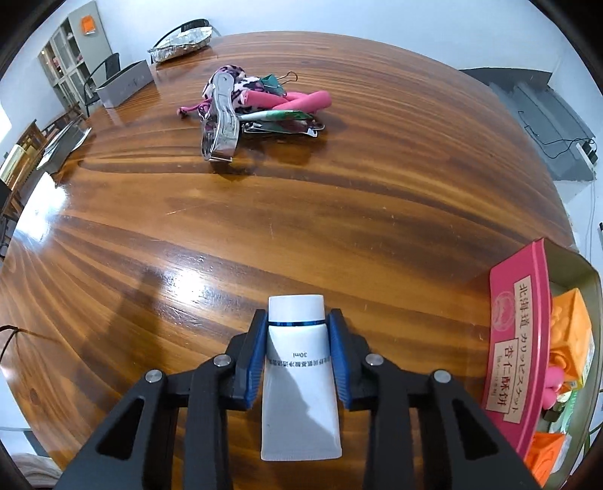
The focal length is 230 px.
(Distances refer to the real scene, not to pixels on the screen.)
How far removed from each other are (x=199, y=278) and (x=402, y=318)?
0.131m

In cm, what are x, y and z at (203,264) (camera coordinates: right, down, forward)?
(-6.1, 0.5, 14.4)

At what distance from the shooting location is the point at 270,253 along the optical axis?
0.147m

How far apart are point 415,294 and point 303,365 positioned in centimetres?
8.6

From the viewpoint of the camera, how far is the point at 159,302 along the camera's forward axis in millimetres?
134

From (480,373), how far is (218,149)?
0.824ft

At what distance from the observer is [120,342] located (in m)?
0.122

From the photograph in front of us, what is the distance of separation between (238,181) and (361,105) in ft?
0.571

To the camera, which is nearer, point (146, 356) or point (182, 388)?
point (182, 388)

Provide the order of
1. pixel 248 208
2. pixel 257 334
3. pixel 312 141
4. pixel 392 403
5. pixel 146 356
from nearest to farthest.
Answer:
pixel 392 403, pixel 257 334, pixel 146 356, pixel 248 208, pixel 312 141

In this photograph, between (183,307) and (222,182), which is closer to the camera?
(183,307)

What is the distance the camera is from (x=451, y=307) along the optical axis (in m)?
0.130

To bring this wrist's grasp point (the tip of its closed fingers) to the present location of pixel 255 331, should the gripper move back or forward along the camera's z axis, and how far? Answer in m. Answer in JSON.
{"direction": "back", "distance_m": 0.030}

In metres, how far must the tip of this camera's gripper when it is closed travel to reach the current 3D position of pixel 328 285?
0.028

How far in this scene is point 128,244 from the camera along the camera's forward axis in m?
0.152

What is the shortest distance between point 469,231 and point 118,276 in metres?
0.286

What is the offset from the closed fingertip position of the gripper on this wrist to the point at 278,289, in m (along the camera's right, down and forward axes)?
(-0.012, -0.017, 0.008)

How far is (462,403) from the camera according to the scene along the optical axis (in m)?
0.049

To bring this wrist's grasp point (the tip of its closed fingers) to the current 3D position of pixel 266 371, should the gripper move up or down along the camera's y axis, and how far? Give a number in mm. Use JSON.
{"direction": "down", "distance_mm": 19}

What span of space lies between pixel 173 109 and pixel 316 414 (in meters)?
0.357

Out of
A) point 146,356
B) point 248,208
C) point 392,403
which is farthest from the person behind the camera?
point 248,208

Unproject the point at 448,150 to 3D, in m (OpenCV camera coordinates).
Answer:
(0.165, -0.117, 0.193)

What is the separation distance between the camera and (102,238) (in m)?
0.156

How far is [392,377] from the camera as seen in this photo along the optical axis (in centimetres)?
6.7

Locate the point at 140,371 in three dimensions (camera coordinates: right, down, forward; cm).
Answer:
(-10.5, 7.7, 11.5)

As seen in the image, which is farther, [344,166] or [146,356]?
[344,166]

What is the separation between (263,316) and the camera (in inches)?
4.43
